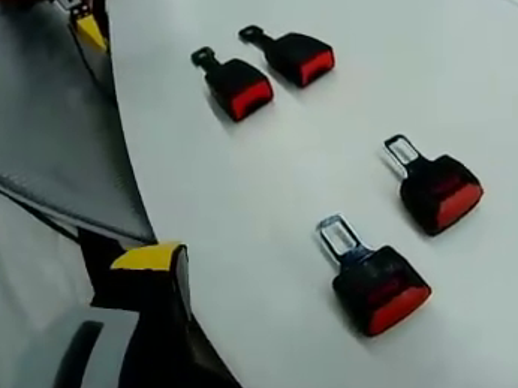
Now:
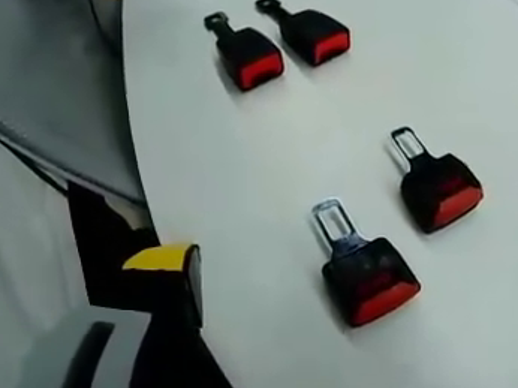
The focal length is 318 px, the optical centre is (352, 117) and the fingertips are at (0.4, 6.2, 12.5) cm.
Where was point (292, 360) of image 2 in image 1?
[314, 375]
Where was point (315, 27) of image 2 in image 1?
[298, 49]
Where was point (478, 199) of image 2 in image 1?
[479, 196]
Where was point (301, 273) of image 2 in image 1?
[312, 289]
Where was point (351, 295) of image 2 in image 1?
[363, 305]
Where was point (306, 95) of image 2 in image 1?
[297, 116]
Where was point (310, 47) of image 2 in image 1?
[296, 69]
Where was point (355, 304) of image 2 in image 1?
[368, 314]
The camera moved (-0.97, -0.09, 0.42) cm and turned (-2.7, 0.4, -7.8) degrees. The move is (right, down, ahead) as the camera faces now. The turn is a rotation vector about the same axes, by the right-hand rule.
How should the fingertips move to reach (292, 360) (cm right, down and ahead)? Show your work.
In image 1: (314, 375)
Lens distortion: too large to triangulate
Estimated depth ≈ 15.0 cm
Right of the camera ≈ -3.7 cm
Down from the camera ≈ 14.8 cm
From the fingertips = (right, down, depth) − fingertips = (-3.7, 14.8, 15.0) − (0.4, 6.2, 12.5) = (-4.1, 8.6, 2.5) cm
If I closed now, would that point be between the fingertips? no
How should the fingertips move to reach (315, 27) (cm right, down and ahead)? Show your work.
In image 1: (298, 49)
Lens distortion: small
Corrected for the turn = (298, 49) rotated by (2.7, -0.4, 7.8) degrees = (306, 26)
Shift in x = 306 − 315 = -9 px, too small to triangulate
Estimated depth ≈ 32.4 cm
Right of the camera ≈ -3.9 cm
Down from the camera ≈ -9.5 cm
From the fingertips = (right, down, depth) − fingertips = (-3.9, -9.5, 32.4) − (0.4, 6.2, 12.5) = (-4.3, -15.7, 19.9) cm
If I closed now, would that point be between the fingertips? no
